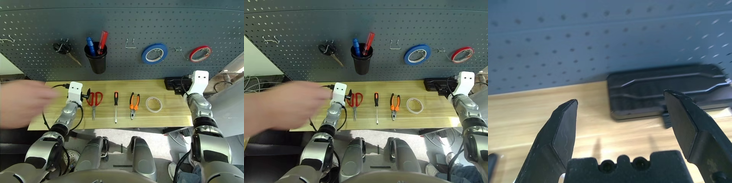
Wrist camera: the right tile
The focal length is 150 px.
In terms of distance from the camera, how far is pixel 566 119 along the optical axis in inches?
3.79

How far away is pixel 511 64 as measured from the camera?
0.229m

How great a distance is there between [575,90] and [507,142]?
0.131m

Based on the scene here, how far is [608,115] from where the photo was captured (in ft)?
0.839

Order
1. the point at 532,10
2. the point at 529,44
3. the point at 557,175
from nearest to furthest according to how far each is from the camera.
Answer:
1. the point at 557,175
2. the point at 532,10
3. the point at 529,44

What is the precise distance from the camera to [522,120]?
242mm

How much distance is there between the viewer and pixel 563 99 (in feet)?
0.872

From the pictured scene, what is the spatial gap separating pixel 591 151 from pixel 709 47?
0.811 feet

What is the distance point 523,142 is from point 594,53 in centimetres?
17.1

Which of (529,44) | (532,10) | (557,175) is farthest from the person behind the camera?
(529,44)

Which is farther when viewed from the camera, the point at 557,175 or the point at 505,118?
the point at 505,118

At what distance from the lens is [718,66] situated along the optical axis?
27.9cm

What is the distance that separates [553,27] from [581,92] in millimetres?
123

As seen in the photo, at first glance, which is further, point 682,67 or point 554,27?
point 682,67

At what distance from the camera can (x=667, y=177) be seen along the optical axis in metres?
0.052

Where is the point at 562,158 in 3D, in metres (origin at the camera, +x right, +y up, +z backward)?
(-0.025, -0.036, -0.081)

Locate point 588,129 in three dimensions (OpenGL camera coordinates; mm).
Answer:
(-31, -60, -241)

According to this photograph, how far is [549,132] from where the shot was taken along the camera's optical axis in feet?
0.264

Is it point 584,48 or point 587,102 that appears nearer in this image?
point 584,48

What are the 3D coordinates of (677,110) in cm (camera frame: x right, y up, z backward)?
(4.5, -1.2, -9.8)

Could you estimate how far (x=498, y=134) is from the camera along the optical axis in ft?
0.749

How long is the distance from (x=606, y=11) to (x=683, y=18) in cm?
10.0

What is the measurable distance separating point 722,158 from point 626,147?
0.178 meters
